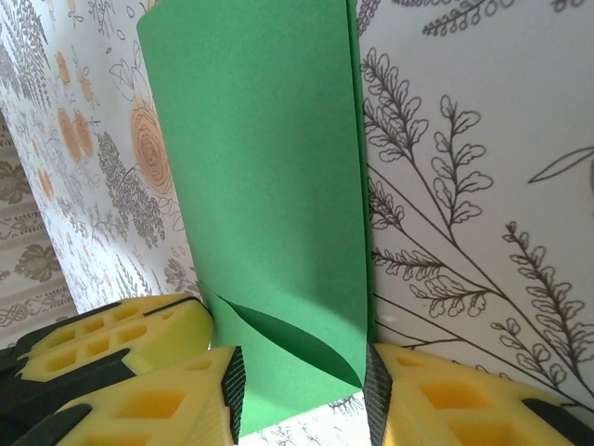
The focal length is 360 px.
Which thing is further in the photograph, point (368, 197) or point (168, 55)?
point (168, 55)

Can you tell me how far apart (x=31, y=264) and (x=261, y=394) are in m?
0.632

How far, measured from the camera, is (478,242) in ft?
0.213

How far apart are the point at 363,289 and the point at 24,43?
1.074ft

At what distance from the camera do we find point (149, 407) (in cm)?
7.0

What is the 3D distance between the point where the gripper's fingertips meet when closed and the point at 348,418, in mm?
36

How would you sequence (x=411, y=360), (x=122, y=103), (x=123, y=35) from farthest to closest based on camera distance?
(x=122, y=103) > (x=123, y=35) > (x=411, y=360)

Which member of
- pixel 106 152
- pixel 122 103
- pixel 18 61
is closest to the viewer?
pixel 122 103

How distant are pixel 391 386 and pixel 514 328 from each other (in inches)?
1.01

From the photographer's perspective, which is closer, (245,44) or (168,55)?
(245,44)

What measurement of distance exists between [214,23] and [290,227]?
0.057m

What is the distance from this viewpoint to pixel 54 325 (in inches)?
5.93

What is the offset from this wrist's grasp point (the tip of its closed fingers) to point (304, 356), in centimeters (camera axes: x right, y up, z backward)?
(0.0, -0.6, -2.0)

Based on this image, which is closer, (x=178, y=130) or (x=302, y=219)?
(x=302, y=219)

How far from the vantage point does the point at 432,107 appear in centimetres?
6.3

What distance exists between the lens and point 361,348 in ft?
0.309

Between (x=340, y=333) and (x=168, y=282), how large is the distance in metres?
0.133

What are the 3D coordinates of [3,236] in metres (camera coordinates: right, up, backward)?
(-0.473, -0.022, -0.571)

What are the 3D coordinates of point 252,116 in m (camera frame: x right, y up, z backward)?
(-0.012, 0.028, -0.095)

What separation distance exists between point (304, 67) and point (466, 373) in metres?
0.072

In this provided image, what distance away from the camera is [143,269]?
0.230 meters

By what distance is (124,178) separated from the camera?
0.200 meters

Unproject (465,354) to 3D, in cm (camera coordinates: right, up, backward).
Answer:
(3.4, -2.7, -7.4)

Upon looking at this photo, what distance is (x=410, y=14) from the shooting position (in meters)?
0.061

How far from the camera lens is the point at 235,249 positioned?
12.1 centimetres

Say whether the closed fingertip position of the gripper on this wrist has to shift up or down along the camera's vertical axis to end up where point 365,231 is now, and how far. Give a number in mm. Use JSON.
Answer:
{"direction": "up", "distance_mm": 34}

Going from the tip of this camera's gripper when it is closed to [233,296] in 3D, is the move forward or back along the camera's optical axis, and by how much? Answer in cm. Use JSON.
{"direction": "forward", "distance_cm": 4.0}
